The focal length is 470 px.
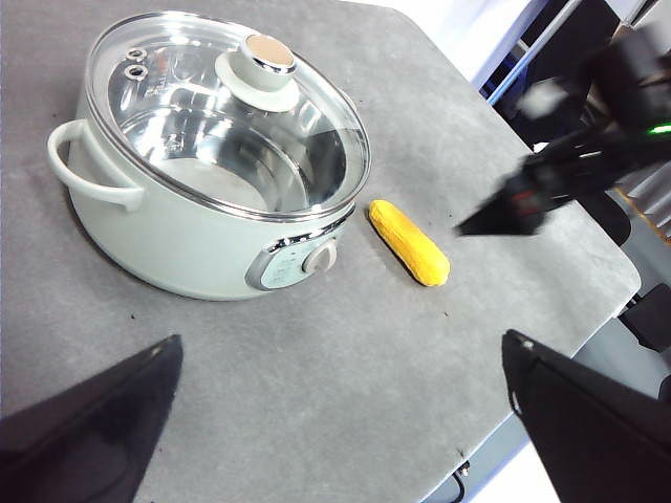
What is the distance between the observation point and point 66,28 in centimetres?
57.5

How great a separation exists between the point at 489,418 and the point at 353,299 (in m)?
0.192

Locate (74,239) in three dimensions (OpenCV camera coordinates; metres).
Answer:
(-0.236, -0.011, 0.422)

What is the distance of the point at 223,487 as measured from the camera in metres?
0.358

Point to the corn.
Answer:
(409, 241)

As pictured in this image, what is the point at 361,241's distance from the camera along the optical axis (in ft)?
1.922

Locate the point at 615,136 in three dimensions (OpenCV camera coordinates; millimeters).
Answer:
(211, -90, 371)

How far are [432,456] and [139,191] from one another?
34.9cm

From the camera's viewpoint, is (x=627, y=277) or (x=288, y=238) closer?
(x=288, y=238)

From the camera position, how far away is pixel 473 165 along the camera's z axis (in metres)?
0.823

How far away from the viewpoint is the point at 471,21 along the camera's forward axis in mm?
1334

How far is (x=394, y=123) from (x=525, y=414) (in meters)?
0.714

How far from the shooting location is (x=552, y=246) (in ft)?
2.565

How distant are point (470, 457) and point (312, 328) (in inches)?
7.90

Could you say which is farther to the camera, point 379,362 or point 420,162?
point 420,162

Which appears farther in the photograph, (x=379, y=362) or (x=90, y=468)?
(x=379, y=362)

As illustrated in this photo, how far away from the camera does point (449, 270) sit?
0.580 meters

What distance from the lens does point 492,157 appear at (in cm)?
87.0
